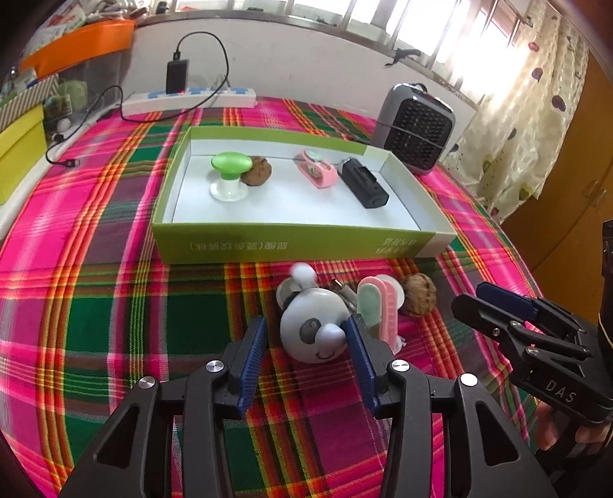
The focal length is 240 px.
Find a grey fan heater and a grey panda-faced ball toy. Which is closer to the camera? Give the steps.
Grey fan heater: pixel (413, 126), depth ≈ 26.9 cm
Grey panda-faced ball toy: pixel (313, 315), depth ≈ 11.1 cm
Compare the depths: 11.1 < 26.9
Closer to the camera: grey panda-faced ball toy
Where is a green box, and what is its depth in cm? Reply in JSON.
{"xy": [311, 211], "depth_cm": 20.0}
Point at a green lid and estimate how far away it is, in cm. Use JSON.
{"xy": [230, 165], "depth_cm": 16.1}
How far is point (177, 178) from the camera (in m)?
0.161
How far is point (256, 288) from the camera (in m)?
0.142
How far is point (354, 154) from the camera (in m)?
0.258
